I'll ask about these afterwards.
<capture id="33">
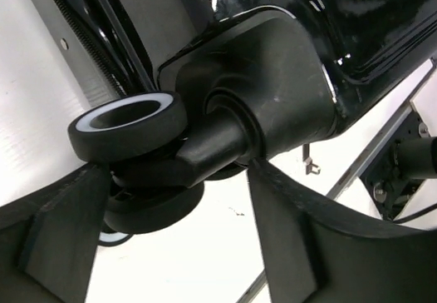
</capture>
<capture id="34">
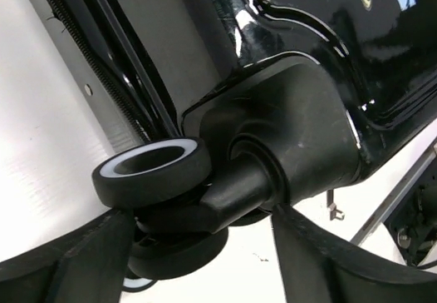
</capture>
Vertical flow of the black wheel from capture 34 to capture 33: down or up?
up

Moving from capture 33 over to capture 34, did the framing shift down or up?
up

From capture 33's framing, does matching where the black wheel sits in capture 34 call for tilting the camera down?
no

